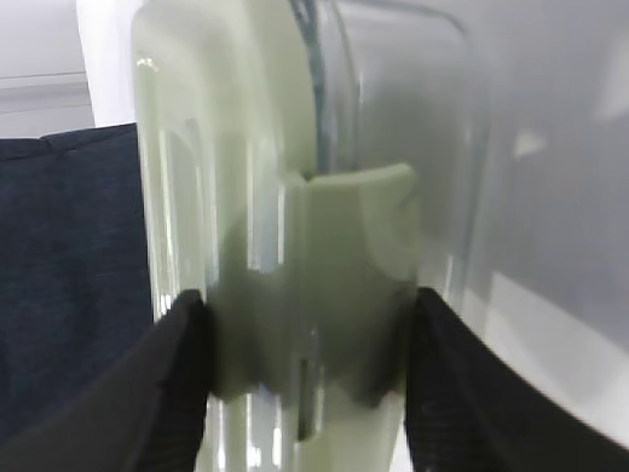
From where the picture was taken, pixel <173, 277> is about 6 in away.
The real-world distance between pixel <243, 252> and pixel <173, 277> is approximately 2 in.
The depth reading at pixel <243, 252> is 4 in.
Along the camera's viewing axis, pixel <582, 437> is 3 in out.
